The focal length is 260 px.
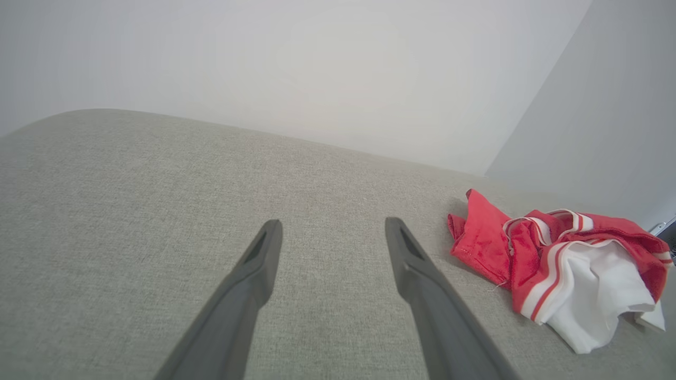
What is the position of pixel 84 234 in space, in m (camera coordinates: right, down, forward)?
(-0.210, 0.043, 0.208)

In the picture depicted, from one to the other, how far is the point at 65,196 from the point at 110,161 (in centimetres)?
6.5

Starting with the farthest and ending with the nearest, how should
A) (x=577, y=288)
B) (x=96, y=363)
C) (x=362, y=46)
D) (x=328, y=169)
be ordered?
(x=362, y=46) > (x=328, y=169) > (x=577, y=288) > (x=96, y=363)

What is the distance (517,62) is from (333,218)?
0.627 m

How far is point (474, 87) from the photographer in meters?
0.621

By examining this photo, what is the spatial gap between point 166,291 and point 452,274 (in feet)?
0.794

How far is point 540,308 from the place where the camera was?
8.42 inches

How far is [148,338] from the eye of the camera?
0.160 m

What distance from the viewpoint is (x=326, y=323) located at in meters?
0.190

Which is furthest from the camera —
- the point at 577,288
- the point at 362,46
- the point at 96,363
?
the point at 362,46

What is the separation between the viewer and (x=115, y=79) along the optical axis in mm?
512

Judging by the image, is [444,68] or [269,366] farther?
[444,68]

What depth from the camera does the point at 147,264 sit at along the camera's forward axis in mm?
197

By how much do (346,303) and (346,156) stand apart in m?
0.243

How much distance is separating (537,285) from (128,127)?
529mm

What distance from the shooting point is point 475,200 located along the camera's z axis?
0.291 metres

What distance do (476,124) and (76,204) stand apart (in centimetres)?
76.9

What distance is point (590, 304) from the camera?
214 millimetres

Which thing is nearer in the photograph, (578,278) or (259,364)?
(259,364)

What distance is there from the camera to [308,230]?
0.834 feet

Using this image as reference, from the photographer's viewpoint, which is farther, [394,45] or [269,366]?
[394,45]

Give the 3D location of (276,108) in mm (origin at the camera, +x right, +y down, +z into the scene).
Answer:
(-138, -168, 593)

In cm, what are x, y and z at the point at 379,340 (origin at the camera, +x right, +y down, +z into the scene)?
(3.1, 11.6, 18.8)
